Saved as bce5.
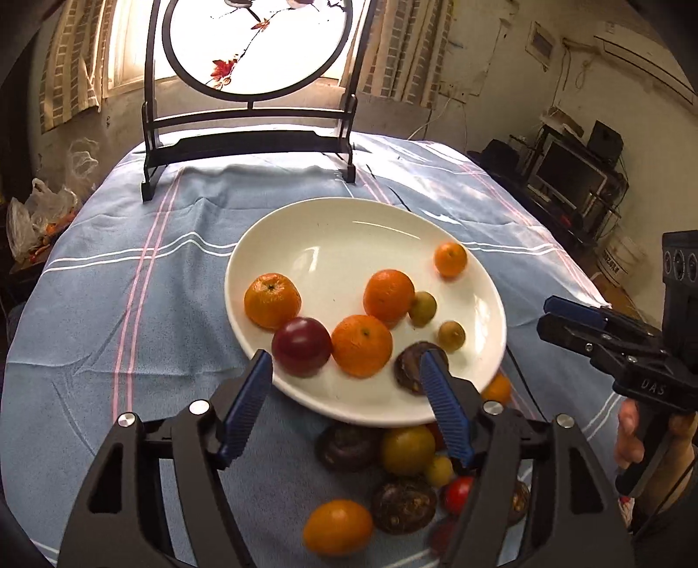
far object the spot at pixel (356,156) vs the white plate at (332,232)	The spot at pixel (356,156).
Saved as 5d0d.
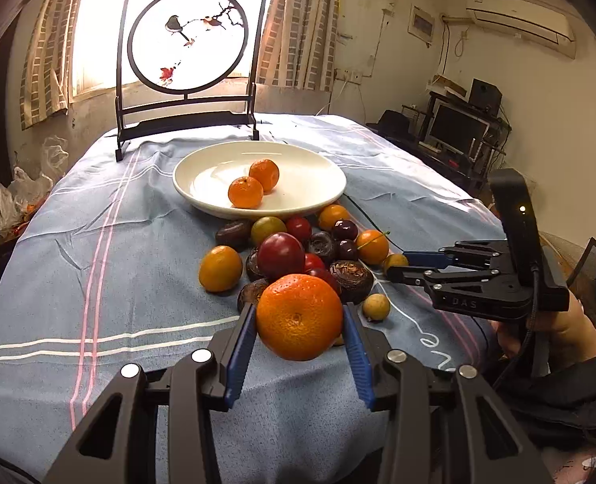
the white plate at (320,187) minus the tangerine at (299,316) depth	26.0 centimetres.
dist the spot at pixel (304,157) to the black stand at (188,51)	40.1 centimetres.
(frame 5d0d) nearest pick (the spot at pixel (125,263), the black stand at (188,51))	The spot at pixel (125,263).
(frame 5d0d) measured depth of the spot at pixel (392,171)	53.0 centimetres.
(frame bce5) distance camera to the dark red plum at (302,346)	16.4 centimetres.
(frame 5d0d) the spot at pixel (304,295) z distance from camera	11.8 centimetres.
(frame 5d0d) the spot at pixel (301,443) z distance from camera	10.8 centimetres.
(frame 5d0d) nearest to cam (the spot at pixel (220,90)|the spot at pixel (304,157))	The spot at pixel (304,157).
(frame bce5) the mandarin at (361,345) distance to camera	17.5 centimetres.
